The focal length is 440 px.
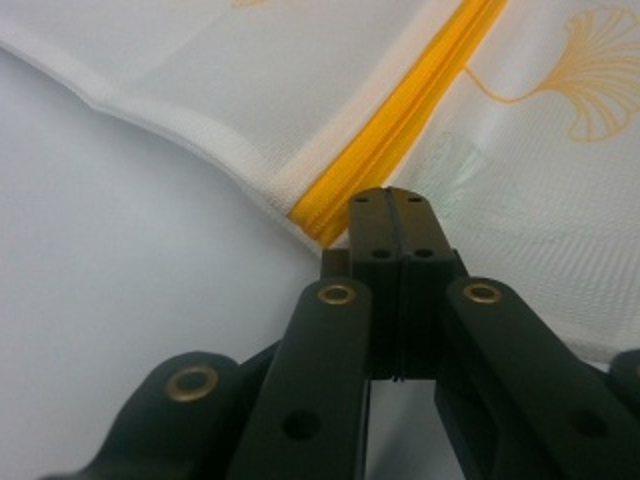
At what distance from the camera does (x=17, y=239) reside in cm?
12.0

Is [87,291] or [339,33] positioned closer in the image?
[87,291]

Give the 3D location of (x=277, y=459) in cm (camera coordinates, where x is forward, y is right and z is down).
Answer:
(4.6, -0.4, 2.3)

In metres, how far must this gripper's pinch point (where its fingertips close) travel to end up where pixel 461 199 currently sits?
0.02

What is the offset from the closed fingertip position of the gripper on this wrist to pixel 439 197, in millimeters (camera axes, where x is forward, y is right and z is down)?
(7, 13, -14)

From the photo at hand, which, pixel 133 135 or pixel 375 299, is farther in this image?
pixel 133 135

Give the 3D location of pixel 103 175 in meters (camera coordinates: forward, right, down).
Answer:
(0.129, -0.061, -0.019)

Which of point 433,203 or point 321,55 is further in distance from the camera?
point 321,55

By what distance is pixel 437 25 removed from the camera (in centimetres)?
13.7

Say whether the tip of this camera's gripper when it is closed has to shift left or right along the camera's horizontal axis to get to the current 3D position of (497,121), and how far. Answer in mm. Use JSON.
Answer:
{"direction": "right", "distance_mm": 35}

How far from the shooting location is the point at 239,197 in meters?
0.12

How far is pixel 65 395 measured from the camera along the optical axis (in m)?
0.10

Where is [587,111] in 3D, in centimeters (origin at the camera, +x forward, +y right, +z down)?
(12.7, 8.2, -4.0)

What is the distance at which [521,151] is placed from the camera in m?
0.12

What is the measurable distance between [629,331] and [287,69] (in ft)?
0.38

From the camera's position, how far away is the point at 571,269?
0.344 ft

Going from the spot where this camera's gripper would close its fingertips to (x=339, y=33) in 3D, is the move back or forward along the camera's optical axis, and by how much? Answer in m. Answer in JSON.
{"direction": "forward", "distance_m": 0.030}

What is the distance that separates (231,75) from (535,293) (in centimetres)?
10.7

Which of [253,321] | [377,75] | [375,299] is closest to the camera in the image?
[375,299]

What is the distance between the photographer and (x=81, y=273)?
114 millimetres

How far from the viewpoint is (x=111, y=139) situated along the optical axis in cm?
13.5

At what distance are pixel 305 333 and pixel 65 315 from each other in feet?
0.24

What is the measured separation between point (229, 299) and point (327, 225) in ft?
0.10

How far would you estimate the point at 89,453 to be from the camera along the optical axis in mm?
94

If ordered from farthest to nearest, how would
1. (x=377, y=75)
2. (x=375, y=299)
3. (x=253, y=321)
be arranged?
(x=377, y=75) > (x=253, y=321) > (x=375, y=299)

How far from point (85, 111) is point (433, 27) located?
0.370 ft
